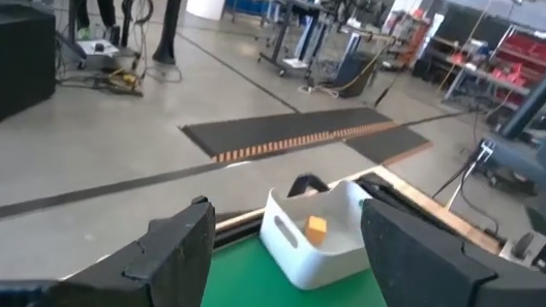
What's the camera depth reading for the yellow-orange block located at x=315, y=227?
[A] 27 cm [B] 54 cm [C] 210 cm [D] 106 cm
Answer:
B
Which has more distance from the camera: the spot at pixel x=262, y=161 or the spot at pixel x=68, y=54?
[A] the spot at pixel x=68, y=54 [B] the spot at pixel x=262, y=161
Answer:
A
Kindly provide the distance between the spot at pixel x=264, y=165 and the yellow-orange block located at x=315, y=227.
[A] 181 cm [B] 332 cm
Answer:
A
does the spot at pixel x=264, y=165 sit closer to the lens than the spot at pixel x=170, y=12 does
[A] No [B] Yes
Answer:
B
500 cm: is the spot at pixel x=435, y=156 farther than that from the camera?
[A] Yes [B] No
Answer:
B
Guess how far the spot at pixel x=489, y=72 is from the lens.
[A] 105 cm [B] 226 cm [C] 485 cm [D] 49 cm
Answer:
C
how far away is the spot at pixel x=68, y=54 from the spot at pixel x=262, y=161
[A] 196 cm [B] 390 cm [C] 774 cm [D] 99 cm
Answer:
A
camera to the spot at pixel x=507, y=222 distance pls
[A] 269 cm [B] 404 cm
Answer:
A
